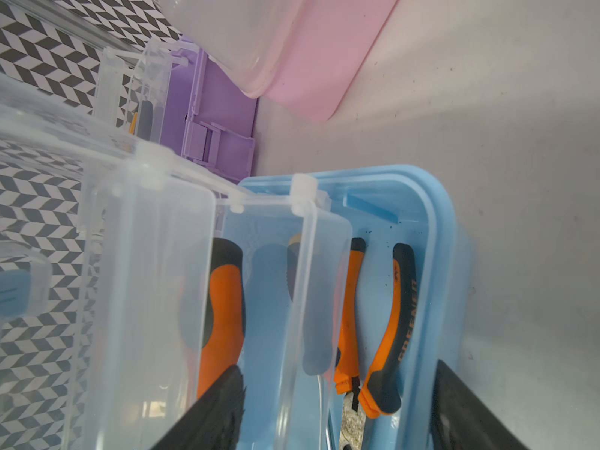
**Tell me: the surface at column 46, row 433 or the surface at column 296, row 119, which is nearer the camera?**
Should be the surface at column 296, row 119.

**How far is the surface at column 46, row 433 to the surface at column 296, row 119, in m?**
They're about 0.870 m apart.

**Distance of the surface at column 428, row 403 from the lens, in m?**
About 0.075 m.

**Can you tell if the surface at column 573, row 32 is more than 0.05 m away from the camera?**
Yes

**Guess how far the surface at column 395, row 83 is from the lens. [m]**
About 0.178 m.

**Estimate how far from the lens the surface at column 212, row 46 is. [m]**
Around 0.156 m.

